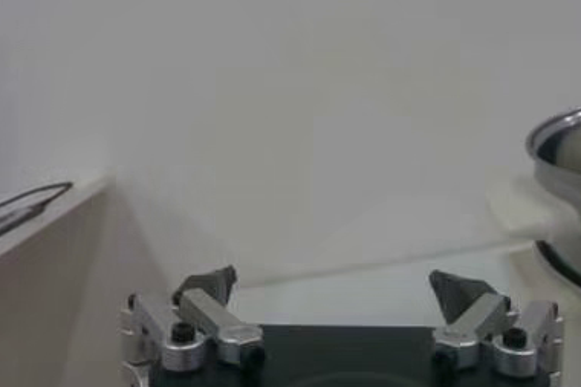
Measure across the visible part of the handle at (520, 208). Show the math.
Real span ≈ 5.2 cm
Opposite edges: (490, 208), (575, 208)
Span in the image = 575 − 490 = 85 px
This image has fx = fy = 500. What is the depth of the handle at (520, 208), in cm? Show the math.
Depth = focal length × real span ÷ span in the image = 500 × 5.2 ÷ 85 = 30.6 cm
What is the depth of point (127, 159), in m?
0.718
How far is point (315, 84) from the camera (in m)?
0.671
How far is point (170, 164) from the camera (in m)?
0.714
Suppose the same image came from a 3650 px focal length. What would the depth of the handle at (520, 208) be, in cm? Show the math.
Depth = focal length × real span ÷ span in the image = 3650 × 5.2 ÷ 85 = 223.3 cm
